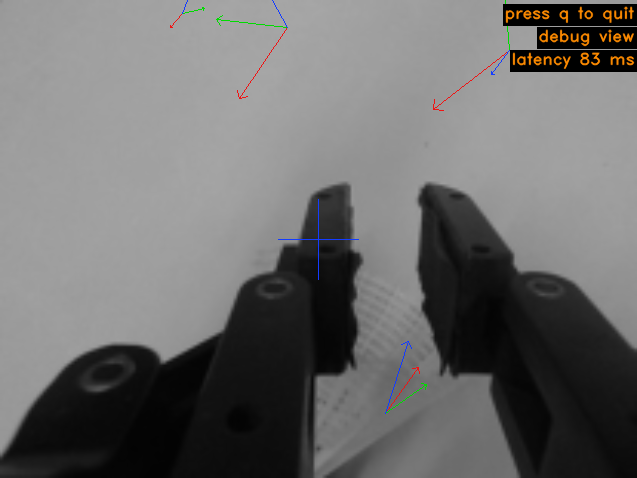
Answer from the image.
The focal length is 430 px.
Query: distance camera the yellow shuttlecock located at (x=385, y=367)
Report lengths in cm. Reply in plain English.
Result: The yellow shuttlecock located at (x=385, y=367) sits about 13.6 cm away.
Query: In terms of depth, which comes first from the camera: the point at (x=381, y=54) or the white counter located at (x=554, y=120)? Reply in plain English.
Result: the white counter located at (x=554, y=120)
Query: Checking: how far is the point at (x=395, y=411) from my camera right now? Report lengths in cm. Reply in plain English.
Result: Estimated at 13.7 cm.
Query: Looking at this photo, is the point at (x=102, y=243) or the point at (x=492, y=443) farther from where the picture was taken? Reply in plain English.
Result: It's the point at (x=102, y=243).
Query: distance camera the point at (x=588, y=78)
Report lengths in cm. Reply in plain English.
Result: Around 14.8 cm.
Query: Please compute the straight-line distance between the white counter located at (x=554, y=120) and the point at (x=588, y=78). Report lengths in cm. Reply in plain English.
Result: Looks like 2.1 cm.
